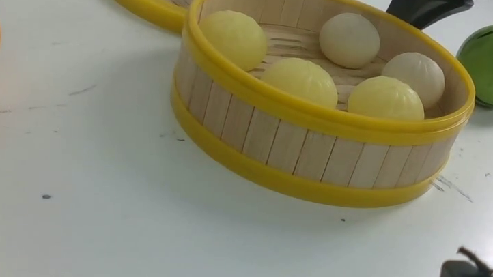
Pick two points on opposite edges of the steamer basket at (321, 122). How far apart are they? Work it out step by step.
Real span ~ 20.1 cm
Opposite edges: (180, 50), (454, 142)
Span in the image = sqrt((454 - 180)**2 + (142 - 50)**2) = 289 px
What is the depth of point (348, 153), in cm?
38.5
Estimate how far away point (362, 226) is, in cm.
39.6
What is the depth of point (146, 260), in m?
0.322
